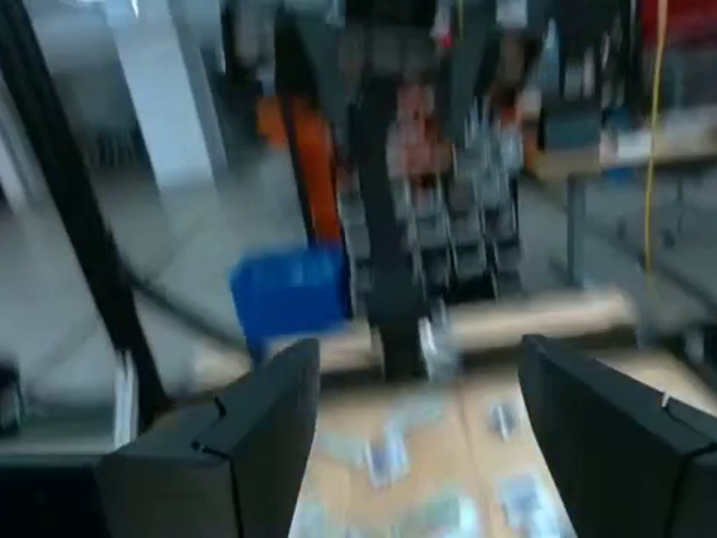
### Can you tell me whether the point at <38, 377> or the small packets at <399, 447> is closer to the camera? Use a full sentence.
Between the small packets at <399, 447> and the point at <38, 377>, the nearer to the camera turns out to be the small packets at <399, 447>.

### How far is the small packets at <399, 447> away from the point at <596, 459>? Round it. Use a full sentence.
The real-world distance between the small packets at <399, 447> and the point at <596, 459> is approximately 0.5m.

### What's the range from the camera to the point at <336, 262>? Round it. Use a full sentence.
Looking through the camera, the point at <336, 262> is about 2.5m away.

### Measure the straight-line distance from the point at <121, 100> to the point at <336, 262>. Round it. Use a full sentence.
A straight line from the point at <121, 100> to the point at <336, 262> would be 4.5m long.

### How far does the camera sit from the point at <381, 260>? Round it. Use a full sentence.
The distance from the camera to the point at <381, 260> comes out to 0.6m.

